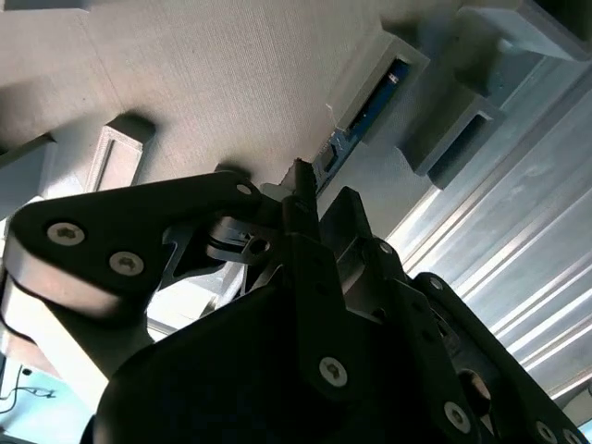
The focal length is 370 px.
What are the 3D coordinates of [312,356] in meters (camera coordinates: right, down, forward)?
(0.003, 0.025, 0.067)

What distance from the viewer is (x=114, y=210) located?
3.30 inches

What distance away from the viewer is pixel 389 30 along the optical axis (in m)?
0.136

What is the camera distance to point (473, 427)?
67mm

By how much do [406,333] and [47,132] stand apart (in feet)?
0.562

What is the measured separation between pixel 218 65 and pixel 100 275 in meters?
0.105

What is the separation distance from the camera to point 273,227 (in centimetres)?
11.3

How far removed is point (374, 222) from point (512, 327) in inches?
4.79

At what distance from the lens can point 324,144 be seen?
160 millimetres

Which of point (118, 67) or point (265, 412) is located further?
point (118, 67)

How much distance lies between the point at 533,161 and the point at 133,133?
0.581 feet

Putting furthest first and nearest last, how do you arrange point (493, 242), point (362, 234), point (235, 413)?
1. point (493, 242)
2. point (362, 234)
3. point (235, 413)

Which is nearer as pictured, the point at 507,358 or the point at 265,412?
the point at 265,412

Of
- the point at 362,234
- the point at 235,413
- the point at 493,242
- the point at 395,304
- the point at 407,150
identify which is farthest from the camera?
the point at 493,242

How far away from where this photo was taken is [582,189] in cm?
17.2

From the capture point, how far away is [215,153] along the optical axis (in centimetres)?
16.5

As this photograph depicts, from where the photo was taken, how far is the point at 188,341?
2.62 inches

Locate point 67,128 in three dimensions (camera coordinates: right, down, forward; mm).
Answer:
(-102, -41, 162)

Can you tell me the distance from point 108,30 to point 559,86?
181mm

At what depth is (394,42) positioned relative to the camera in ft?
0.385

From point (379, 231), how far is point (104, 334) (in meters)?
0.140

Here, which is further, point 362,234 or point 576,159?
point 576,159

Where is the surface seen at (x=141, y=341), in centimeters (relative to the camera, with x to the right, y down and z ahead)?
(-3.1, 2.5, 7.3)
